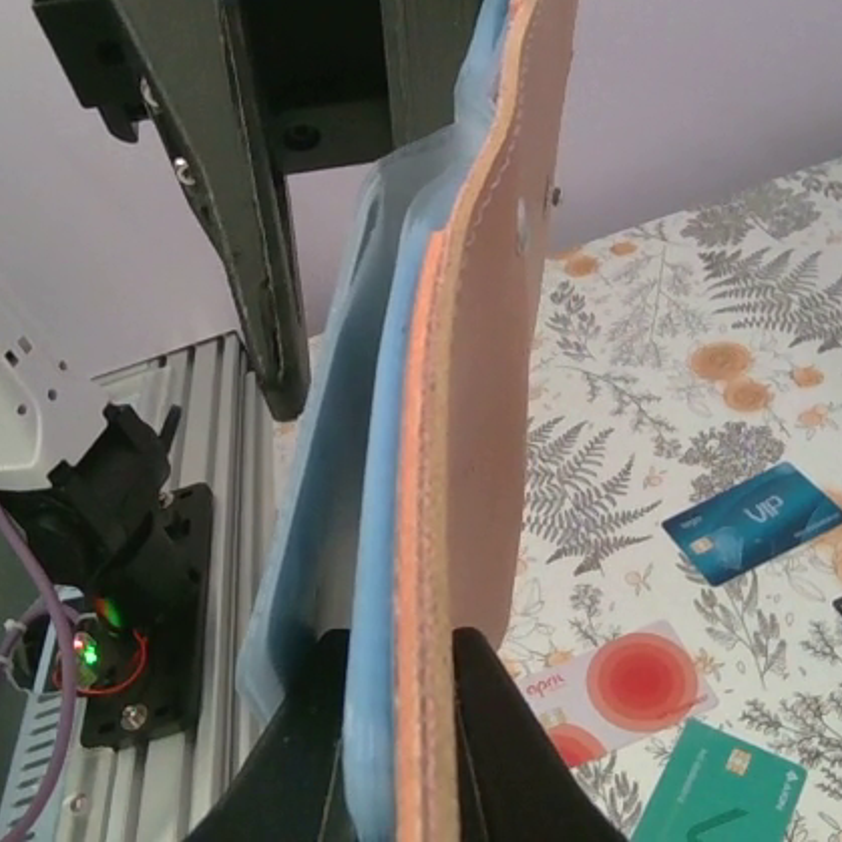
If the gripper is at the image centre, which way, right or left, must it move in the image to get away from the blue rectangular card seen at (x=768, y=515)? Left.
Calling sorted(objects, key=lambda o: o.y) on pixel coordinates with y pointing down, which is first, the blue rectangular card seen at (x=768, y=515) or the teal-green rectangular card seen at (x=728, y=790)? The blue rectangular card.
